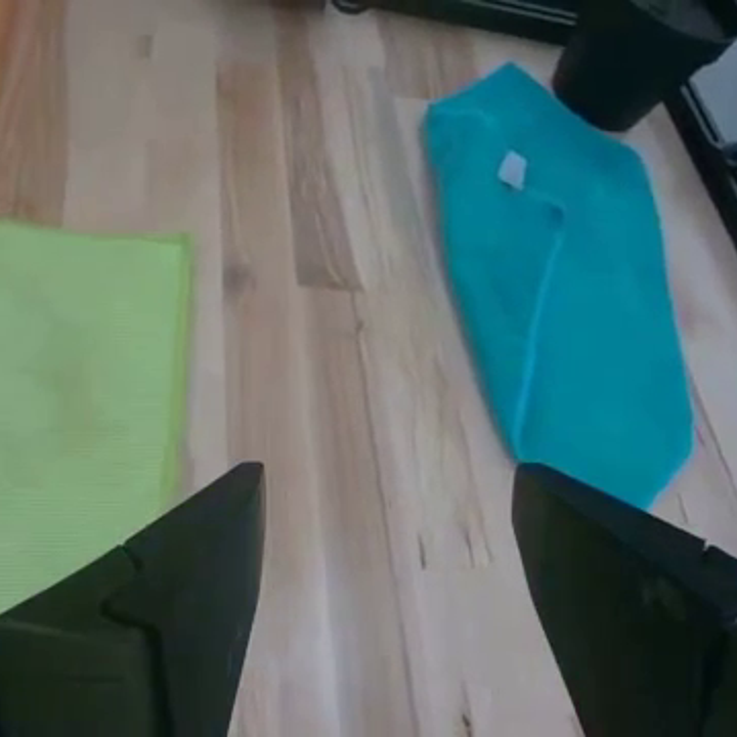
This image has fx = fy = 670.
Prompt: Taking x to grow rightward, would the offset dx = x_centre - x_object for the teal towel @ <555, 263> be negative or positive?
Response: Negative.

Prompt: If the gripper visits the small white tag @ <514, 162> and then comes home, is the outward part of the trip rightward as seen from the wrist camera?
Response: Yes.

